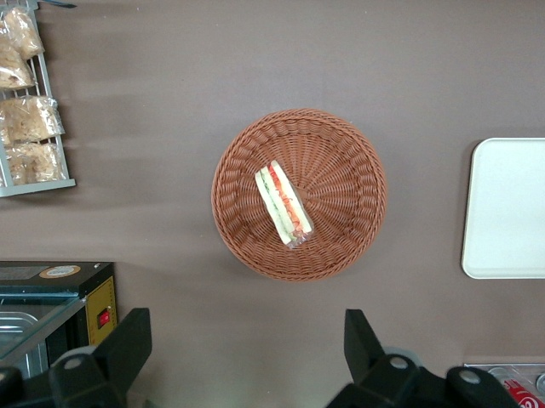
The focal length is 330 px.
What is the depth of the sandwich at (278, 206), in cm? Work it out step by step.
Real span ≈ 5.2 cm
Opposite edges: (268, 212), (297, 196)
Span in pixels = √((297 - 268)² + (212 - 196)²) = 33 px
Distance = focal length × real span / span in pixels = 330 × 5.2 / 33 = 52.0 cm
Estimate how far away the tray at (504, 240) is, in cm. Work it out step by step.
Real span ≈ 26.6 cm
Opposite edges: (503, 138), (503, 278)
Span in pixels = 278 - 138 = 140 px
Distance = focal length × real span / span in pixels = 330 × 26.6 / 140 = 62.7 cm
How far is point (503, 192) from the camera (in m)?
0.608
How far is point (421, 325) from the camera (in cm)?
65.6
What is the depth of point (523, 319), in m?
0.655
